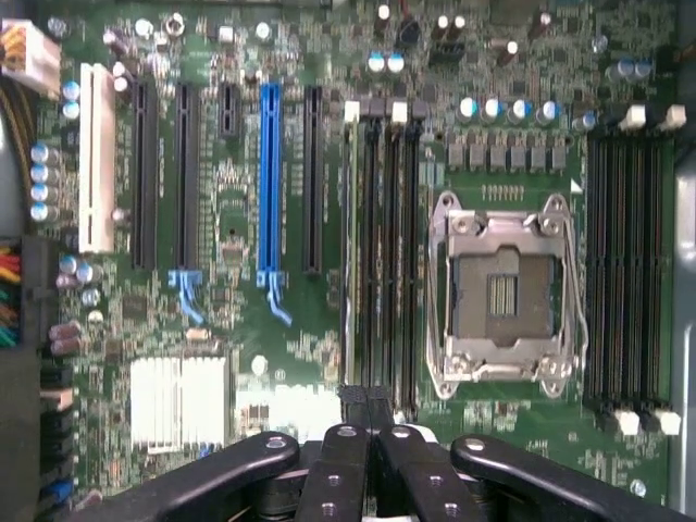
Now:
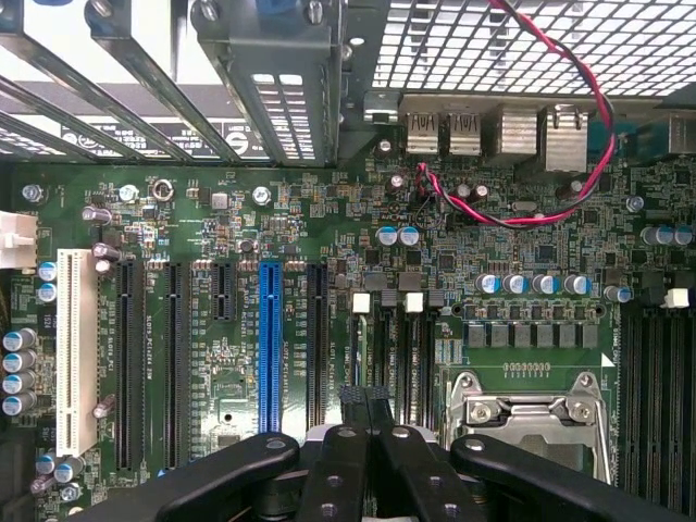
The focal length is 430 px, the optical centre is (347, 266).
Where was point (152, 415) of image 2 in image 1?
[164, 229]
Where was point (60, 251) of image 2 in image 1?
[83, 67]
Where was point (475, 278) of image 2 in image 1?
[455, 109]
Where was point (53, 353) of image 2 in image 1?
[75, 172]
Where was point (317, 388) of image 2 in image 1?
[312, 207]
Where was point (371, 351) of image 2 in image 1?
[361, 173]
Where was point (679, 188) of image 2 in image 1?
[640, 32]
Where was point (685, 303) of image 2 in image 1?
[642, 120]
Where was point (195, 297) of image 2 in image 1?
[203, 122]
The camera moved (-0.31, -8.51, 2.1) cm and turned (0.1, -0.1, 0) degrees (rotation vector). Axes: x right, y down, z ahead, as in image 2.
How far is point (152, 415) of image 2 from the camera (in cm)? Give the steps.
In image 1: (164, 229)
Lens distortion: small
With the camera's turn undone = (164, 229) rotated by (-0.1, 0.1, 0) degrees = (165, 230)
Parallax in y = 230 − 415 = -185 px
Pixels from centre = 230 − 266 = -36 px
Depth = (focal length × move down − pixels from centre × move ahead) / parallax = (430 × (-8.51) − (-36) × 2.1) / (-185) = (-3659.3 − (-75.6)) / (-185) = -3583.7 / (-185) = 19.4 cm
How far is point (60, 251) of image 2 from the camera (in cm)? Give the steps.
In image 1: (83, 67)
Lens distortion: small
With the camera's turn undone = (83, 67) rotated by (-0.1, 0.1, 0) degrees = (84, 68)
Parallax in y = 68 − 251 = -183 px
Pixels from centre = 68 − 266 = -198 px
Depth = (focal length × move down − pixels from centre × move ahead) / parallax = (430 × (-8.51) − (-198) × 2.1) / (-183) = (-3659.3 − (-415.8)) / (-183) = -3243.5 / (-183) = 17.7 cm
